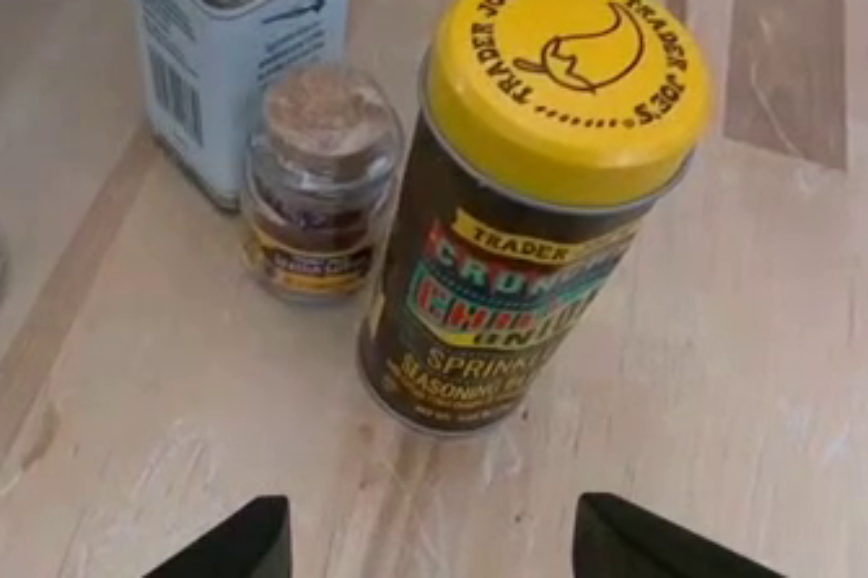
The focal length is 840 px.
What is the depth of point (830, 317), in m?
0.26
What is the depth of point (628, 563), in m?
0.09
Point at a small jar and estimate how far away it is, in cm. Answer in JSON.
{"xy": [325, 143], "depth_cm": 19.9}
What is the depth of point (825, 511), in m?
0.23
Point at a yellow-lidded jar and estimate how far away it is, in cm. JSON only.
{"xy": [563, 71], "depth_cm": 14.0}
